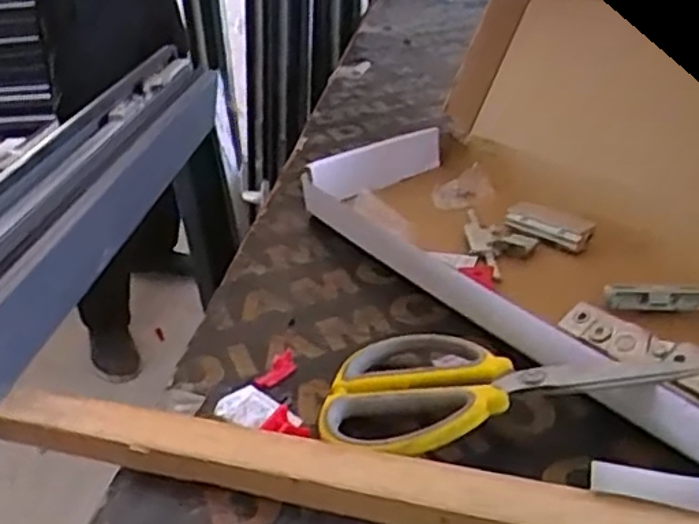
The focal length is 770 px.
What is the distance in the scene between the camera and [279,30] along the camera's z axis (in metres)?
1.31

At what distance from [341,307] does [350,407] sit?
0.11 metres

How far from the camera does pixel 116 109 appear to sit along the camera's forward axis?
0.66m

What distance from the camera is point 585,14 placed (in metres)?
0.63

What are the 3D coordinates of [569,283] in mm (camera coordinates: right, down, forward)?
(138, 13, 489)

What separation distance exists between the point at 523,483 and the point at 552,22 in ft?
1.42

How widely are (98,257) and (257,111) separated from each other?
0.96 metres

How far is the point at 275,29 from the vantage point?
4.319ft

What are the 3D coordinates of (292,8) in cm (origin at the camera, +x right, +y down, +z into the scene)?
(-9.2, -41.2, 125.9)

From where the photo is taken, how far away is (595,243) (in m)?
0.49

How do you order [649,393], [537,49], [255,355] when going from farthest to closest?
[537,49] → [255,355] → [649,393]

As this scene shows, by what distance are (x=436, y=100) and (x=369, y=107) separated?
0.07 meters

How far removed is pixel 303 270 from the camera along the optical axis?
0.52 meters

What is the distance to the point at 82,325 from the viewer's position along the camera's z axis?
1.93 meters

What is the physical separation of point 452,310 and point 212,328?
0.14 m

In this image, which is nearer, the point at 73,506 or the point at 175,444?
the point at 175,444

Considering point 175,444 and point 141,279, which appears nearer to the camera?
point 175,444

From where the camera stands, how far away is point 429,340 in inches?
16.09

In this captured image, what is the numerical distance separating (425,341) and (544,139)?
1.358ft

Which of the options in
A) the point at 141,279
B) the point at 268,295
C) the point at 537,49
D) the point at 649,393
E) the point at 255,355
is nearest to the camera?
the point at 649,393

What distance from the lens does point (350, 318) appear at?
46.0 cm

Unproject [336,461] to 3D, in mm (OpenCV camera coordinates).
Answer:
(-6, 86, 333)
